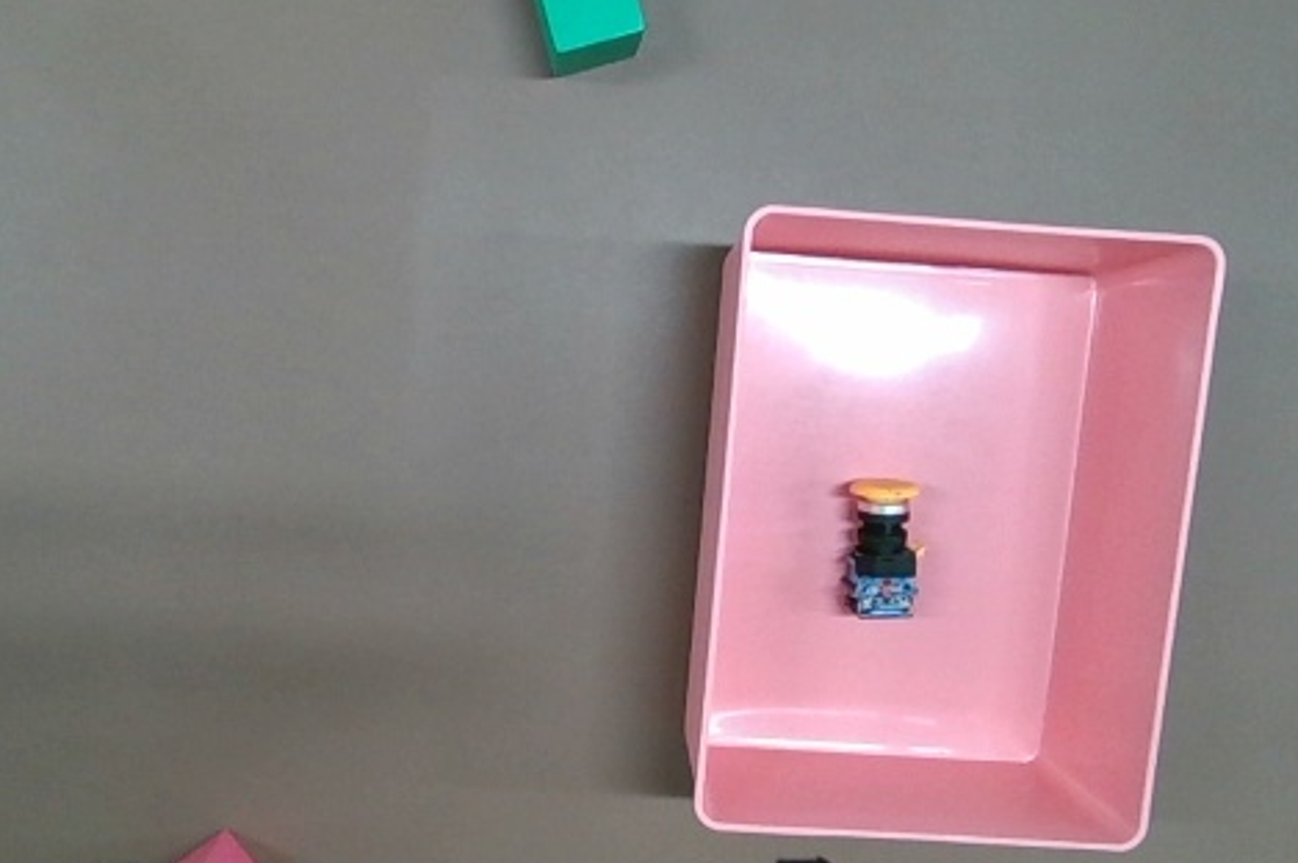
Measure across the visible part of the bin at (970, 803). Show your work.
True size ≈ 32.8 cm
Edges: (926, 839), (978, 222)
Size in pixels = √((978 - 926)² + (839 - 222)²) = 619 px
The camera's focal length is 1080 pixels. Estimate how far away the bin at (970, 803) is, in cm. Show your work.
Depth = focal length · true size / size in pixels = 1080 · 32.8 / 619 = 57.2 cm
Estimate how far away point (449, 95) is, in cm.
61.6
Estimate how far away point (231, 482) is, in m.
0.641
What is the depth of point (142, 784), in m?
0.662
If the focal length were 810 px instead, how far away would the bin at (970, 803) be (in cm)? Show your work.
Depth = focal length · true size / size in pixels = 810 · 32.8 / 619 = 42.9 cm
